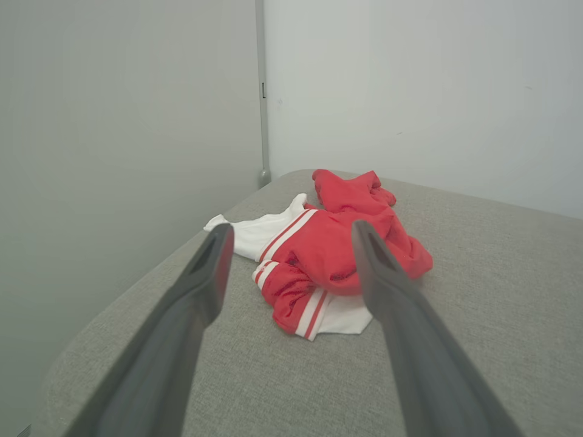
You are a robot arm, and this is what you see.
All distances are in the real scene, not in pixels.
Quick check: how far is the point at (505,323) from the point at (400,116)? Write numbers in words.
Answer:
Fifty centimetres
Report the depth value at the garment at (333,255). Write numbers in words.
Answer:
Twenty-five centimetres
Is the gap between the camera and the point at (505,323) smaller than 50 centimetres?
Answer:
Yep
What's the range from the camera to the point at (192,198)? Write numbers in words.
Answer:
Sixty-four centimetres
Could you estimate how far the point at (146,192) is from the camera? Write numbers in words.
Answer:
Fifty-five centimetres
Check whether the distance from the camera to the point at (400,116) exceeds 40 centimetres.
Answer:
Yep
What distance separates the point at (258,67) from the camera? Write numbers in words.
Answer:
Seventy centimetres
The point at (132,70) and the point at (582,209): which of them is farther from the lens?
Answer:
The point at (582,209)
